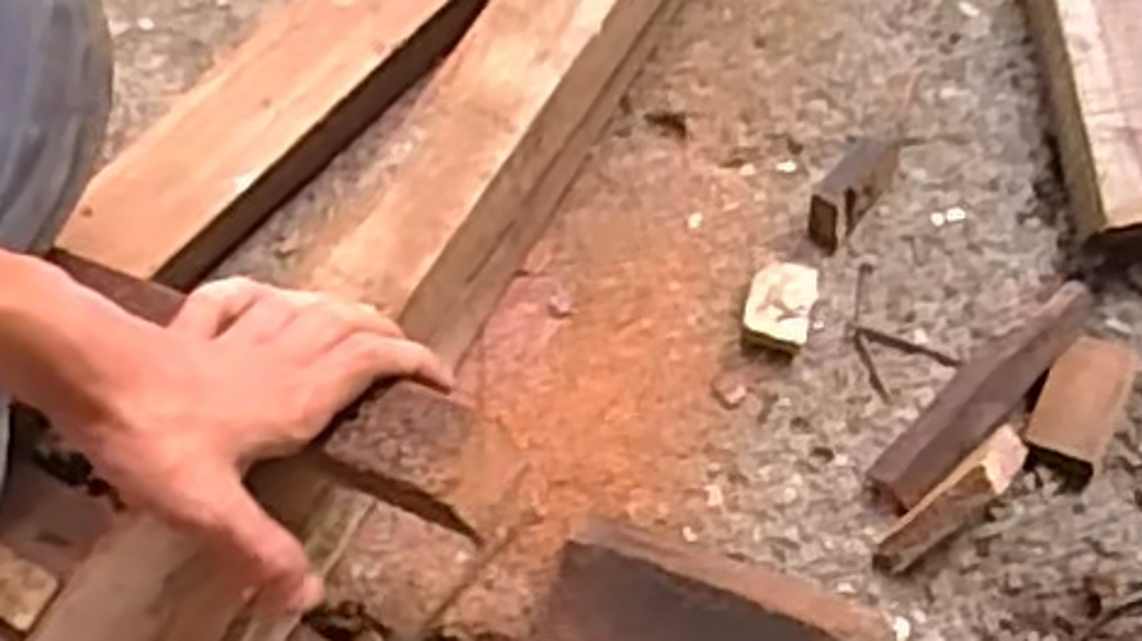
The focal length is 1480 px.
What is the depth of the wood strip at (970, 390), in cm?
70.8
